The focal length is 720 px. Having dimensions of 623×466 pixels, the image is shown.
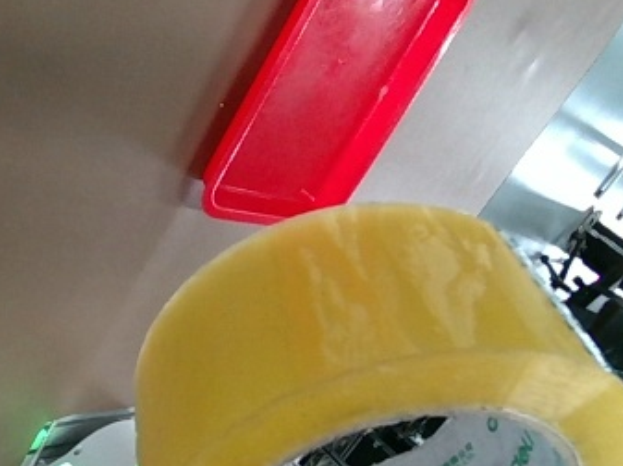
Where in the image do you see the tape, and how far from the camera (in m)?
[368, 396], 0.122 m

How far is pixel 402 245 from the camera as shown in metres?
0.144

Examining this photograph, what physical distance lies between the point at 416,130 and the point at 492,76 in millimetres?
160

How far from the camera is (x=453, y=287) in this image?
0.135m

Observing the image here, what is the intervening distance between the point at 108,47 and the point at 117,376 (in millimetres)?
428

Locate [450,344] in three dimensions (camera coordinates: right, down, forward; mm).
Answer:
(23, 19, 123)

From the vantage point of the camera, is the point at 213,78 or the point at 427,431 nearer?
the point at 427,431

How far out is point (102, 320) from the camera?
2.473ft

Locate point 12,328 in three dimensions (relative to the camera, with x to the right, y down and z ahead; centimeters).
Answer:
(-28.8, 9.0, 65.6)

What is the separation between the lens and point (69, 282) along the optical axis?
681 millimetres

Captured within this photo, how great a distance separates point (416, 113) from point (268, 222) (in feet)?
0.944

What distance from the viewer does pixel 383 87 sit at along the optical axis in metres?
0.881

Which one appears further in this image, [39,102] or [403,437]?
[39,102]

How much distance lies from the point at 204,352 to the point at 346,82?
0.711 m

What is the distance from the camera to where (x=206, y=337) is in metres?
0.140

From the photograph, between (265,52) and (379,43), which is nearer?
(265,52)

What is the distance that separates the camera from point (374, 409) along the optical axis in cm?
12.3

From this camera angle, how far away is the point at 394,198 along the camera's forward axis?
3.628 ft
